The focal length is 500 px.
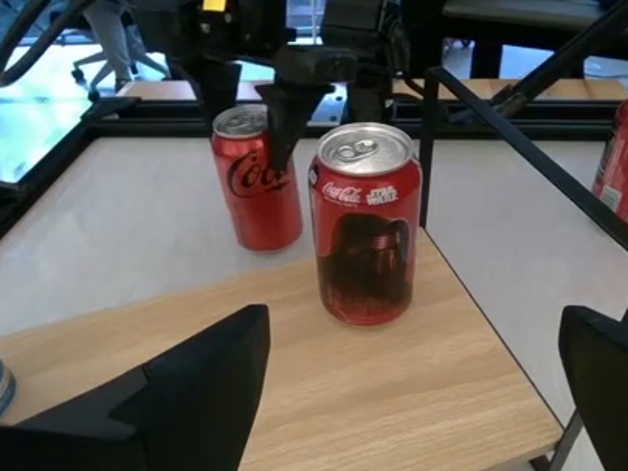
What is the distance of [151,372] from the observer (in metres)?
0.075

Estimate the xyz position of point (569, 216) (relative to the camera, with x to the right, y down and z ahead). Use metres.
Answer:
(0.248, -0.019, 0.468)

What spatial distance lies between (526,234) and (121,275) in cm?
37.2

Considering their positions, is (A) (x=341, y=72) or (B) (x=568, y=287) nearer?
(A) (x=341, y=72)

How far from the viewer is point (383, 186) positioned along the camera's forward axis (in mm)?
263

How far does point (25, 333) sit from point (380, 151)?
0.273m

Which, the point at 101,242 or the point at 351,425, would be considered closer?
the point at 351,425

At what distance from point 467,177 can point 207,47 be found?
0.999 feet

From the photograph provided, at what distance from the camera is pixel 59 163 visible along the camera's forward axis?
0.610 m

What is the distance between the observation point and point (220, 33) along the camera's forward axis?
1.110 feet

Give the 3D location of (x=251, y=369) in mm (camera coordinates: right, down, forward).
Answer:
(-12, 25, 96)

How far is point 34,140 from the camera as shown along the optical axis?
8.291 ft

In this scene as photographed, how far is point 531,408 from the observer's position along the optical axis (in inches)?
10.67

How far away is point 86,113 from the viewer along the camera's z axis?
0.692 m

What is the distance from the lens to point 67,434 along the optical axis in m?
0.049

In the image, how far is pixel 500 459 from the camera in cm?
25.0

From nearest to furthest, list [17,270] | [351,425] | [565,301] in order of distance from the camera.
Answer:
[351,425], [565,301], [17,270]

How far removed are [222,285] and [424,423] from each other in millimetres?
177

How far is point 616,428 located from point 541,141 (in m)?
0.557

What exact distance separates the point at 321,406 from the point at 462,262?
0.680 feet

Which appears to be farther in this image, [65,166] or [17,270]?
[65,166]

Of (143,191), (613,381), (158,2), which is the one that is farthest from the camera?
(143,191)

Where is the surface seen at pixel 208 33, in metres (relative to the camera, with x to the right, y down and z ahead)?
(-0.068, -0.133, 0.336)
